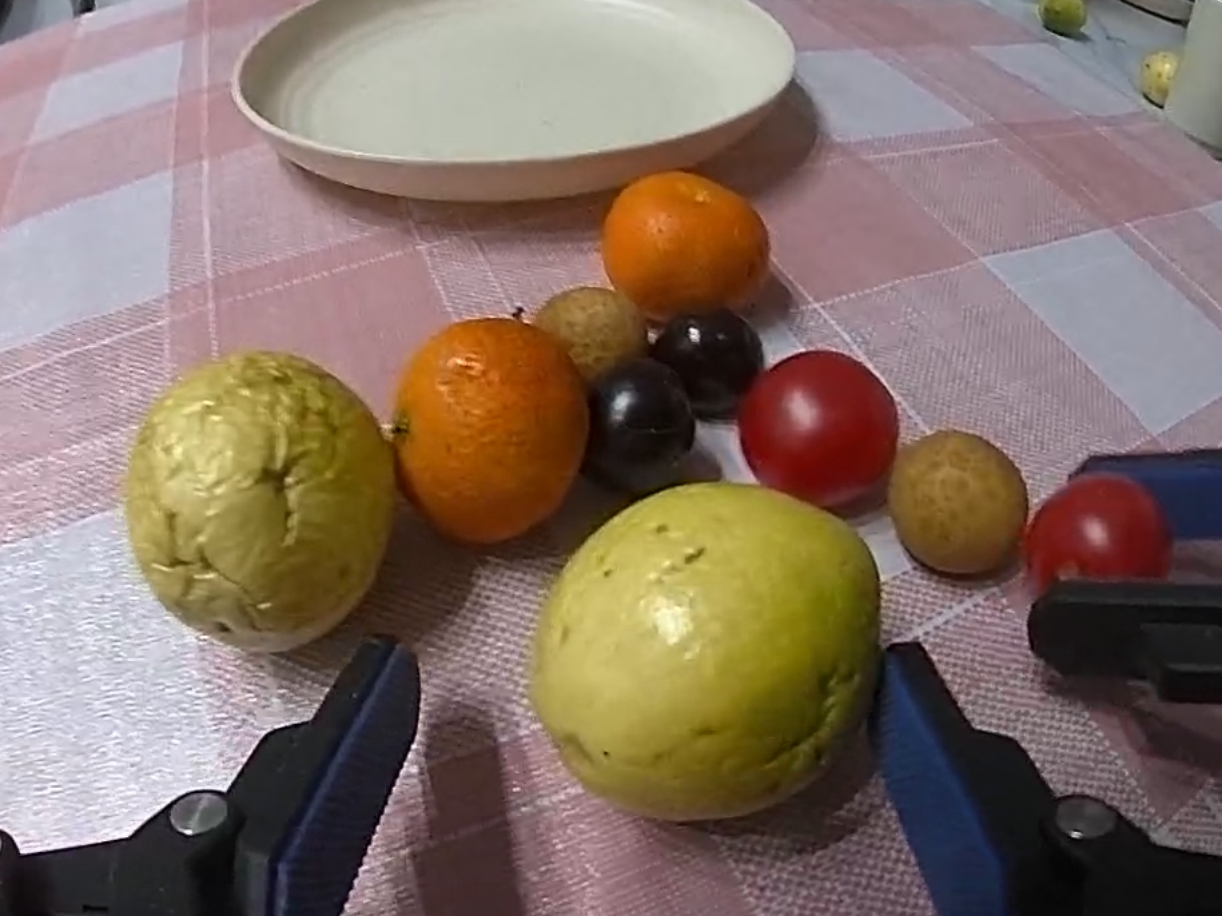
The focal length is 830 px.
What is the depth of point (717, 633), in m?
0.096
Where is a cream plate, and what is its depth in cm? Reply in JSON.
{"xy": [510, 76], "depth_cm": 28.4}
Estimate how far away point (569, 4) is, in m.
0.327
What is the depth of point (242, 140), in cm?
25.7
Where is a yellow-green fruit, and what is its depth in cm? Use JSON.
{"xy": [703, 656], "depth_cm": 9.6}
